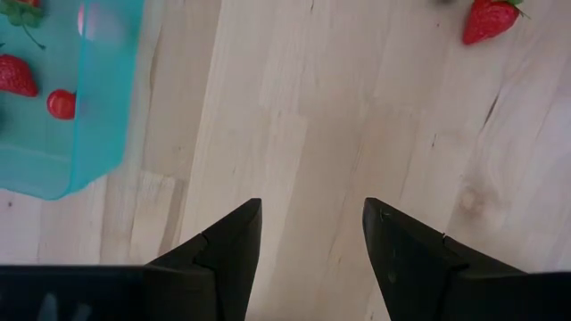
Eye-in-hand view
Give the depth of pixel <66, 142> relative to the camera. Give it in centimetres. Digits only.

26.8

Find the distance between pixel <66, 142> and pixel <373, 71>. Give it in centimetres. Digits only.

28.6

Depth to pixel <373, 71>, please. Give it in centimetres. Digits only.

24.1

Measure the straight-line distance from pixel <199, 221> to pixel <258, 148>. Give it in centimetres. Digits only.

9.0

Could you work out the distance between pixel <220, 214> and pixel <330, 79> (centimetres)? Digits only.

15.6

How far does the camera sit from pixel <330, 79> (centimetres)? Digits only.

24.4

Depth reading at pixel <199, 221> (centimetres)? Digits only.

27.2

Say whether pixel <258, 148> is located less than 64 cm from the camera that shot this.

yes

